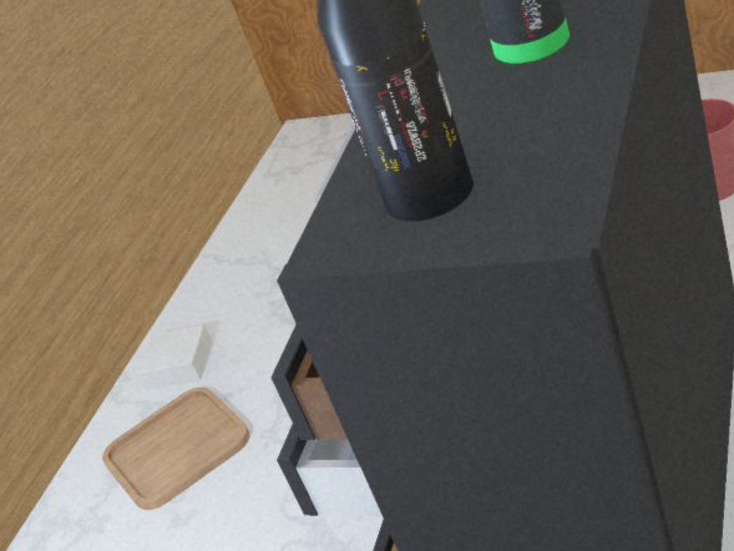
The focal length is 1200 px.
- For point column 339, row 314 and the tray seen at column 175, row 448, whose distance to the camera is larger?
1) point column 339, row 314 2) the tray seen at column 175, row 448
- 2
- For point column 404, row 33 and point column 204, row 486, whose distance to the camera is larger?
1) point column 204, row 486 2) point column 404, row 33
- 1
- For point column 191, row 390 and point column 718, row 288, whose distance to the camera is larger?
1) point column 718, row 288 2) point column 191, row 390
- 2
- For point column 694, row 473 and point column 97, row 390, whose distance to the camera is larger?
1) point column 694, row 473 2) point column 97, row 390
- 2
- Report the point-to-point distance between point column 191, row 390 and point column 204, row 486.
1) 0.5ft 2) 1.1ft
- 1
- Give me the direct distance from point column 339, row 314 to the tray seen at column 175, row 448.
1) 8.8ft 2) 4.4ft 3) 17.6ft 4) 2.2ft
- 4
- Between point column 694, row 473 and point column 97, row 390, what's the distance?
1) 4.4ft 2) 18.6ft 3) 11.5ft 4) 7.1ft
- 4
